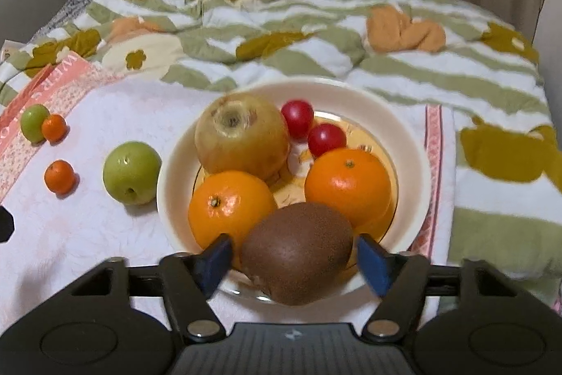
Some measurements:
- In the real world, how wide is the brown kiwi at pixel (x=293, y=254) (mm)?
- The brown kiwi at pixel (x=293, y=254): about 42 mm.
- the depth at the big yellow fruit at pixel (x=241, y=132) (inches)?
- It's 8.0 in away.
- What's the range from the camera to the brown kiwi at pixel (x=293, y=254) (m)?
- I'd say 0.123 m.
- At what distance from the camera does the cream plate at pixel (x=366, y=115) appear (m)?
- 0.259 m.
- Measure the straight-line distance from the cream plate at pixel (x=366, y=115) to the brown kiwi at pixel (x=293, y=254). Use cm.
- About 17.1 cm, straight-line.
